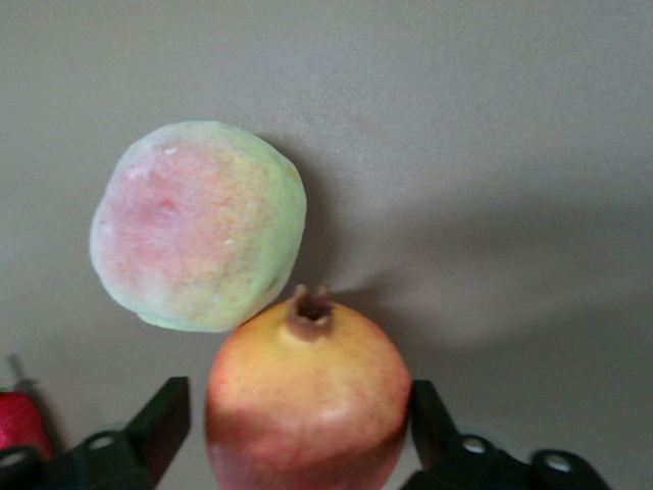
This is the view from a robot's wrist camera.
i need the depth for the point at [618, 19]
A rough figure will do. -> 0.14 metres
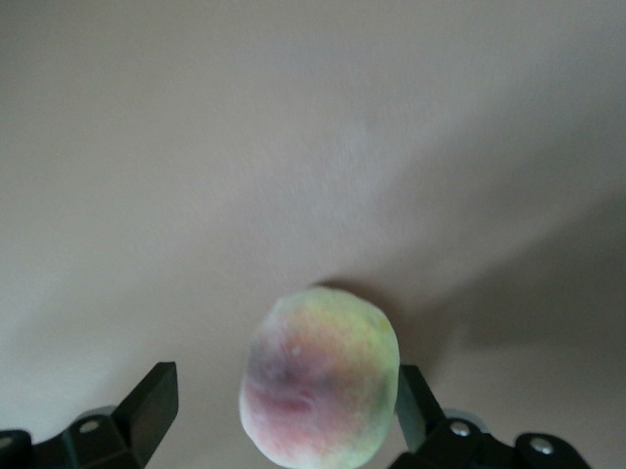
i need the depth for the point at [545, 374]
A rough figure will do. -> 0.18 metres
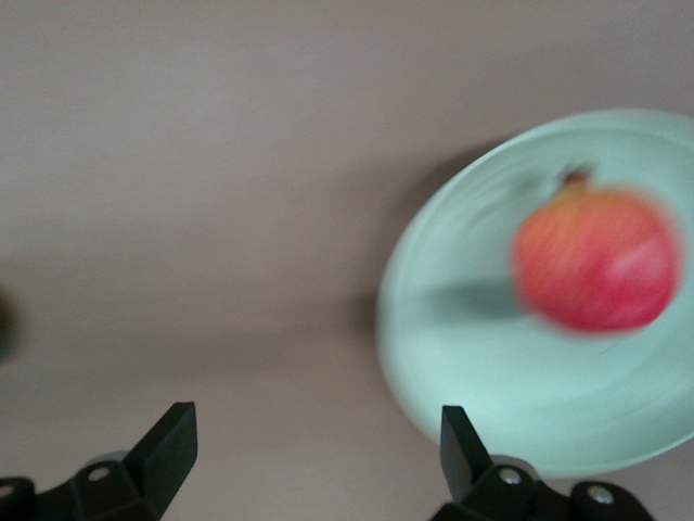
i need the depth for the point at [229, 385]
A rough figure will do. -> 0.31 metres
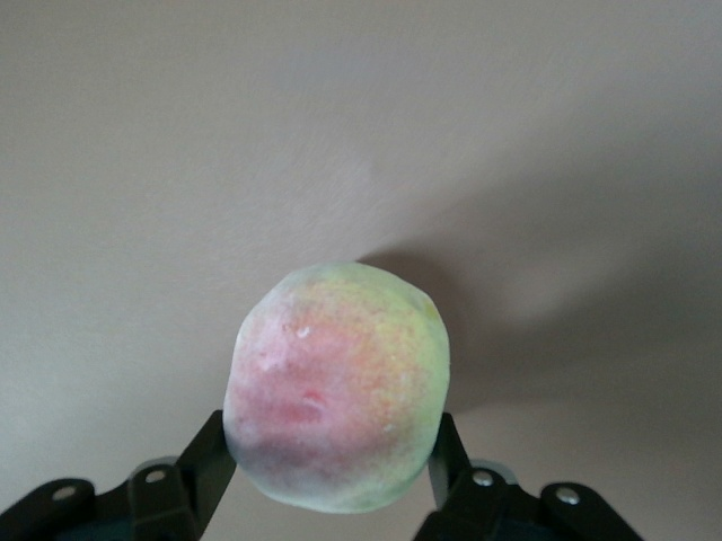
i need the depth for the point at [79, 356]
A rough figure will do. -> 0.24 metres
